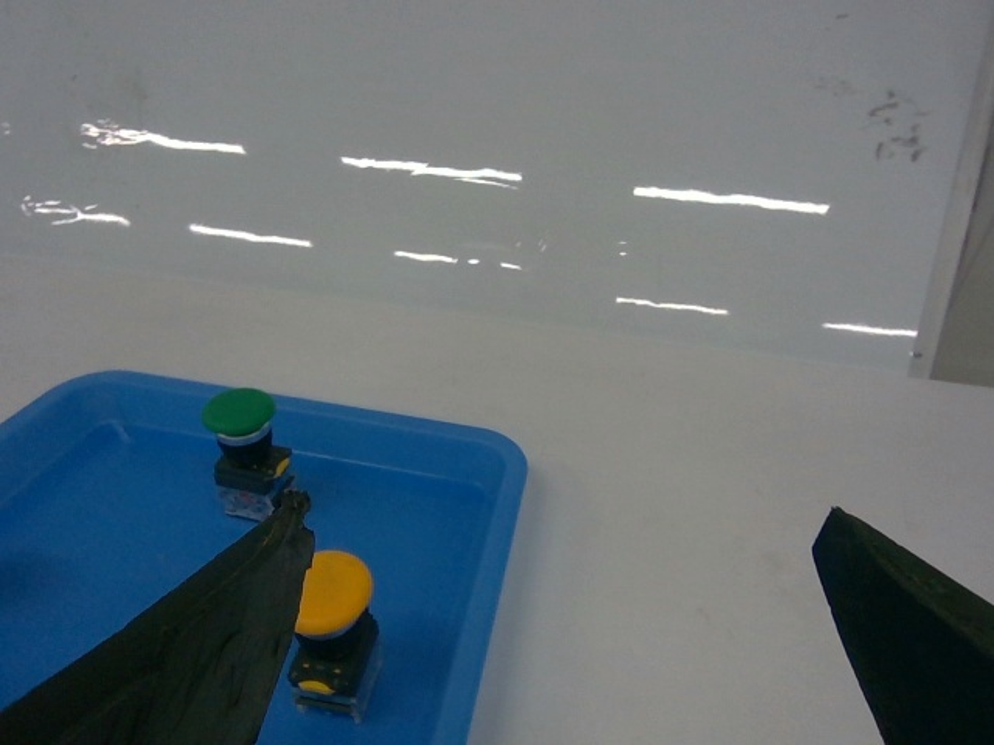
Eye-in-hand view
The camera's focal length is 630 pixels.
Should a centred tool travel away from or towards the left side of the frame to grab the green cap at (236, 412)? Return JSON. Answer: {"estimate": "towards"}
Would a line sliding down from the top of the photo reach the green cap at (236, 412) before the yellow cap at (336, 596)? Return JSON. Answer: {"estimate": "yes"}
